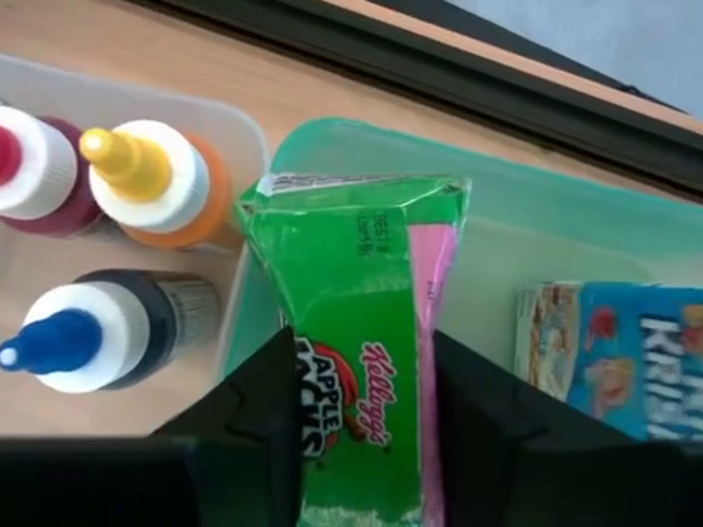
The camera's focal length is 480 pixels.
Is point [403, 195] or is point [388, 43] the farther one from the camera?
Answer: point [388, 43]
Could you estimate how far point [497, 210] is from the camera?
Answer: 21.9 cm
Which is the more distant of point [377, 477] and point [81, 30]?
Answer: point [81, 30]
I want to know how far point [340, 273] is from the camera.
Answer: 8.0 cm
What depth would a depth sensor at the camera report for point [385, 356]?
Answer: 7.9 cm
